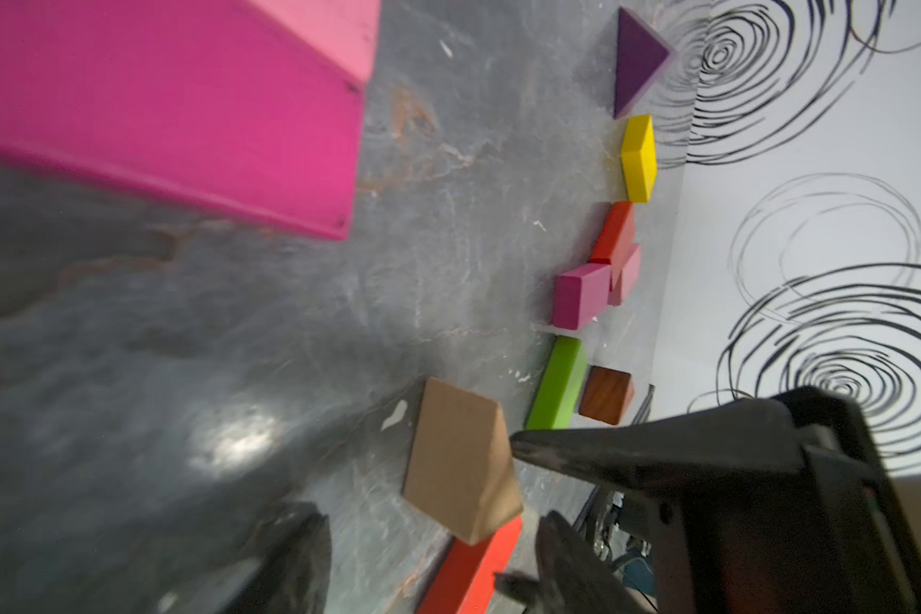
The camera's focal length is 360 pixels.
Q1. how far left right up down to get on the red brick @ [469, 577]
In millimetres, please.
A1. 15 right and 64 down

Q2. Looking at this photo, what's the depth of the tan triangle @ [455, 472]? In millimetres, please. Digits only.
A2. 113

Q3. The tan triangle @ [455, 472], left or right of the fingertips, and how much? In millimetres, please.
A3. 8 right

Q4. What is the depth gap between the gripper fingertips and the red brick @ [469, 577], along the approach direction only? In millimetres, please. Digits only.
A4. 24

